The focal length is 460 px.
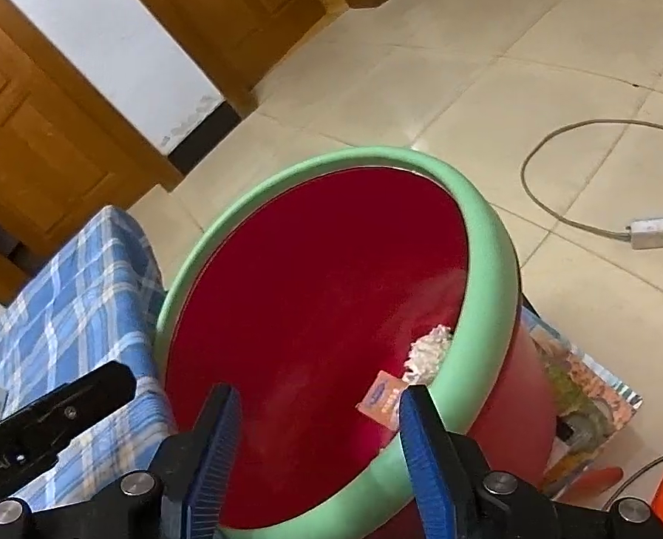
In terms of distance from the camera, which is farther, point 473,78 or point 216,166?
point 216,166

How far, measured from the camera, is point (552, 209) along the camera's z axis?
2.669 ft

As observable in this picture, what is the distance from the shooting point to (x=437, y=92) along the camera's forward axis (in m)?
1.26

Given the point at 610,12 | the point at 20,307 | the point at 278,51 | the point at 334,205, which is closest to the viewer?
the point at 334,205

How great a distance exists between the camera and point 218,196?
62.98 inches

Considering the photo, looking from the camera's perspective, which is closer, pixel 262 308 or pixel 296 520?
pixel 296 520

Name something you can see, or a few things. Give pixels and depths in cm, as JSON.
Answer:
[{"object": "basin", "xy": [491, 303], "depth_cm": 16.0}]

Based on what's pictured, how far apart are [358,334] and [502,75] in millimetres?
1058

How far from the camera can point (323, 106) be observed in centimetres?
157.9

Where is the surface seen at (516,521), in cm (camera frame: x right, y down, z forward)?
(3.1, 4.2, 6.3)

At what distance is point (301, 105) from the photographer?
66.42 inches

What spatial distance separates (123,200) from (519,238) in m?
1.83

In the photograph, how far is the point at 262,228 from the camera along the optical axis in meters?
0.33

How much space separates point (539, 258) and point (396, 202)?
58.7 centimetres

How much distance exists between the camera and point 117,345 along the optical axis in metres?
0.28

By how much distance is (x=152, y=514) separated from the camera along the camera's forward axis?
0.07 meters

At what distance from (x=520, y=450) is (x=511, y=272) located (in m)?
0.14

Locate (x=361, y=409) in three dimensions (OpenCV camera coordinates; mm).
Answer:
(29, 132, 415)
